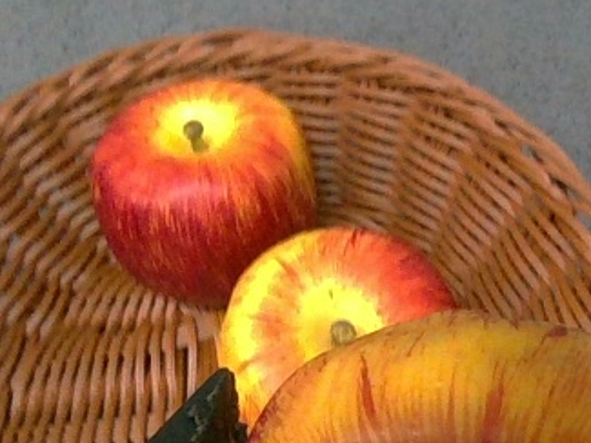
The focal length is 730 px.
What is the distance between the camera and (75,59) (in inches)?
14.73

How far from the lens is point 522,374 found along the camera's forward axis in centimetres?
7.1

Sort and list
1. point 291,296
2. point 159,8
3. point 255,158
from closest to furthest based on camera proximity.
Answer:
point 291,296, point 255,158, point 159,8

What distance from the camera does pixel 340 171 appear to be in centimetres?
28.2

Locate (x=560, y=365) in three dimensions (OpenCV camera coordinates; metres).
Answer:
(0.027, 0.015, 0.072)

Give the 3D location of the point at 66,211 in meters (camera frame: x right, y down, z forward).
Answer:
(-0.082, -0.004, 0.276)

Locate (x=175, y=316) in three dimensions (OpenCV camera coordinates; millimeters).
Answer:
(-42, 34, 264)

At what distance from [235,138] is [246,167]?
0.012 meters

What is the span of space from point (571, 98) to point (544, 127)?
0.087ft

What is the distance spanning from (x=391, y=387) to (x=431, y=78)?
0.638 feet

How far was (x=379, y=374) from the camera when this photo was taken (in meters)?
0.076

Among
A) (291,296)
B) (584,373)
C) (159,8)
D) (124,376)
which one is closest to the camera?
(584,373)

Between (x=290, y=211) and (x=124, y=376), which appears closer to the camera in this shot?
(x=290, y=211)

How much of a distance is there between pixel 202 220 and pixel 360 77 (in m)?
0.088

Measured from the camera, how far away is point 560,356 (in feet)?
0.239

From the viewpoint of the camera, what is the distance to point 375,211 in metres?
0.283

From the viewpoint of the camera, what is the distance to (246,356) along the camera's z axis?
0.625ft

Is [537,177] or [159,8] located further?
[159,8]

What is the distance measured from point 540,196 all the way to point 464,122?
39 mm

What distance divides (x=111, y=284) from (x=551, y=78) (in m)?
0.228

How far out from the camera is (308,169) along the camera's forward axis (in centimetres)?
23.4

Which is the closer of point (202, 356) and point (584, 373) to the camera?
point (584, 373)

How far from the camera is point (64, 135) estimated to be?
0.269m
